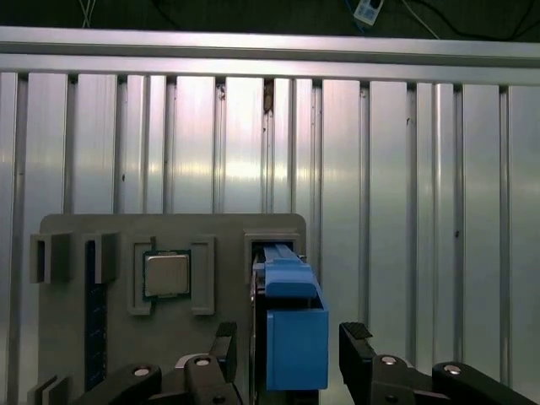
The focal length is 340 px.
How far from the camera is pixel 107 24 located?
3.642 ft

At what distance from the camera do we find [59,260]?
0.25m

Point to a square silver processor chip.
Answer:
(166, 275)

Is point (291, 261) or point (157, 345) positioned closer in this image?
point (291, 261)

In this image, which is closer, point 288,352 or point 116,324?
point 288,352

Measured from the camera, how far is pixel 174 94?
0.28 m

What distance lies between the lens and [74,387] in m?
0.25

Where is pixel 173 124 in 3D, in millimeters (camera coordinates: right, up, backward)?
(-78, 68, -277)

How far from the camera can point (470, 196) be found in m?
0.28

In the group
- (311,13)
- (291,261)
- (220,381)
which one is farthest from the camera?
(311,13)

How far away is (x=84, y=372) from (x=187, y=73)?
0.24 m

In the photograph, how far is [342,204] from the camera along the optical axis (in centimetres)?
27.7

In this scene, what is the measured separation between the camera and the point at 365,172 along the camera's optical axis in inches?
11.00

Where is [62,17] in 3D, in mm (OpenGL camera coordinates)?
(-688, 634, -1109)

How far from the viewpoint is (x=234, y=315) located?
0.855 feet

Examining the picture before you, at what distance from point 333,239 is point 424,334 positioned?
0.11 meters

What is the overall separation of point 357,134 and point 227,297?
0.17 metres

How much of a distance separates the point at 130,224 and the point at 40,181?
3.33 inches
